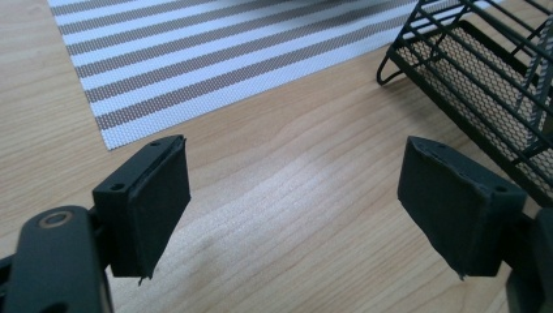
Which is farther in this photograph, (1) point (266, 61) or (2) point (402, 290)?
(1) point (266, 61)

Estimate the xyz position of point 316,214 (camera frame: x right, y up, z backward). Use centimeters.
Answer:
(2.2, -3.1, -15.4)

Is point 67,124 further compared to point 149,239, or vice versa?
point 67,124

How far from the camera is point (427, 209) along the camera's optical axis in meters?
0.09

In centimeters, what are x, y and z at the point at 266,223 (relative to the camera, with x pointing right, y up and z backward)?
(-0.5, -3.5, -14.8)

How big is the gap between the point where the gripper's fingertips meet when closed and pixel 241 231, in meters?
0.06

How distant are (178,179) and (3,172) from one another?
0.12 m

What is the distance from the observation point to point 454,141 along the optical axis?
0.635 ft

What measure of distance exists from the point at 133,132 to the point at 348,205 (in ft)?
0.43

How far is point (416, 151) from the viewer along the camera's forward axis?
9.2cm

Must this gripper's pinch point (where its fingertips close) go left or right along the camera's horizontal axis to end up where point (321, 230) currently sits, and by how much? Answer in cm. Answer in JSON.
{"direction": "right", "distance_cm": 1.9}

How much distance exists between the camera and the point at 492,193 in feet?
0.22

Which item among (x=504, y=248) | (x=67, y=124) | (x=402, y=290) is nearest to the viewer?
(x=504, y=248)

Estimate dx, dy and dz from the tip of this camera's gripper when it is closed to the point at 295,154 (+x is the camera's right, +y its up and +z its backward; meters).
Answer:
(0.007, -0.003, -0.063)

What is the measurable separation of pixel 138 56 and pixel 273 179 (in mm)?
128

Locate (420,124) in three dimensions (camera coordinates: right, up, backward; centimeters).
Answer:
(10.0, 2.2, -19.7)

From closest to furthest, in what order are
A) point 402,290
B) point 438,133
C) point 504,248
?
point 504,248, point 402,290, point 438,133

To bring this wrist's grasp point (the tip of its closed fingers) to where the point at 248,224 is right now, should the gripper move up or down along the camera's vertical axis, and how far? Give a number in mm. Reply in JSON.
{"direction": "down", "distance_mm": 40}

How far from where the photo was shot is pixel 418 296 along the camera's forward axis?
0.458 feet

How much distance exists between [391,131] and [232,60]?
12.1cm

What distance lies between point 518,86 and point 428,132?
0.203 feet

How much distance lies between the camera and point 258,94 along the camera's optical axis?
190 mm

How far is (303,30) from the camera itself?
9.08 inches

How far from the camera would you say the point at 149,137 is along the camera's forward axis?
16.4cm

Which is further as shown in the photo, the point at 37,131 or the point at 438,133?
the point at 438,133

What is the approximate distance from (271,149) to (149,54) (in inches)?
4.41

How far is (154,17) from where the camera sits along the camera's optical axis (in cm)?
21.6
